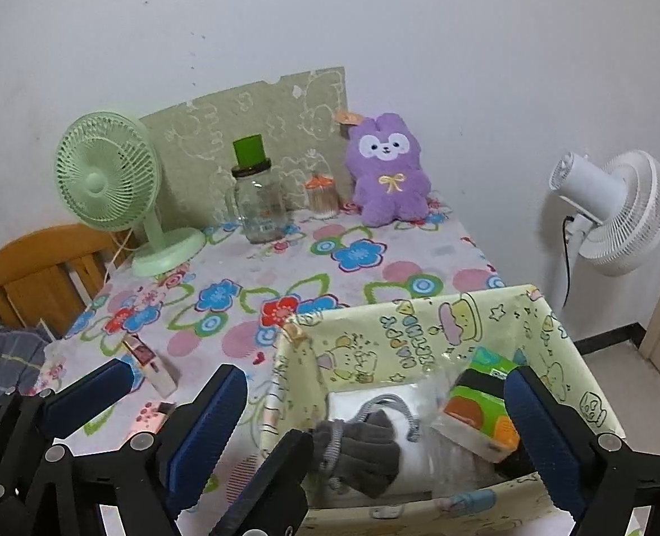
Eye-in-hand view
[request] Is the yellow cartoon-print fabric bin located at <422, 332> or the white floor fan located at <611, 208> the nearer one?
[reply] the yellow cartoon-print fabric bin
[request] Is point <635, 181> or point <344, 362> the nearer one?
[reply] point <344, 362>
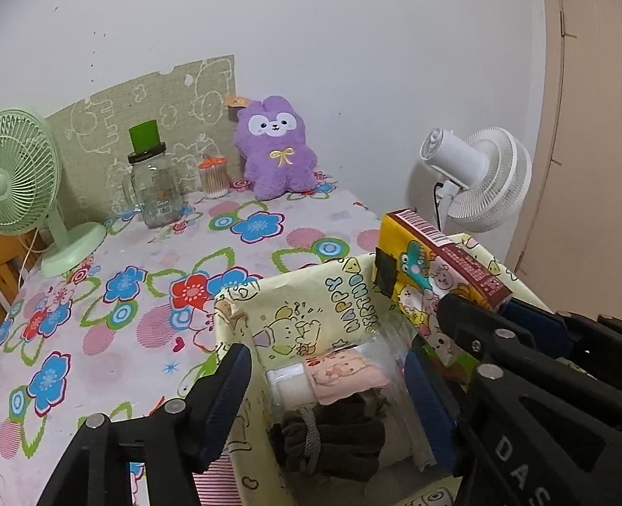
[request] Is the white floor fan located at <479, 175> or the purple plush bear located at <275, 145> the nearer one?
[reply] the purple plush bear
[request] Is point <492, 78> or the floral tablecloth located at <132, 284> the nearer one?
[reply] the floral tablecloth located at <132, 284>
